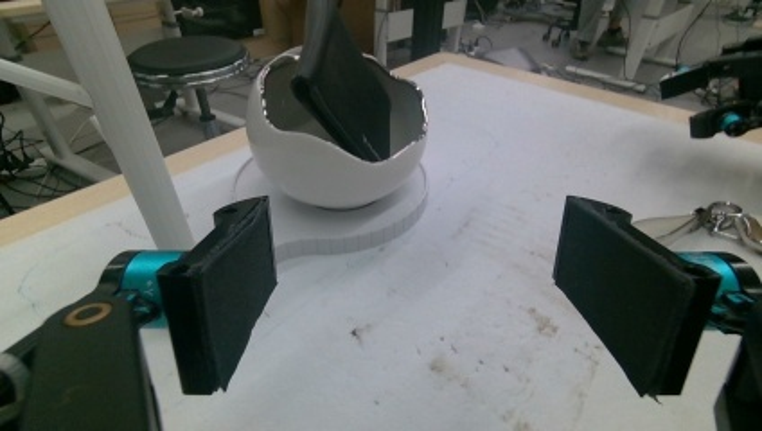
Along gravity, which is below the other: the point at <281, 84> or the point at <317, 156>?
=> It's the point at <317, 156>.
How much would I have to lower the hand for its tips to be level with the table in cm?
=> The tips are 12cm up.
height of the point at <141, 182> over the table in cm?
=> It's 9cm up.
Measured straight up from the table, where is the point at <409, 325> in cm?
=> It's 0cm up.
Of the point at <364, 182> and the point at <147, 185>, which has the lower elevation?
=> It's the point at <364, 182>.
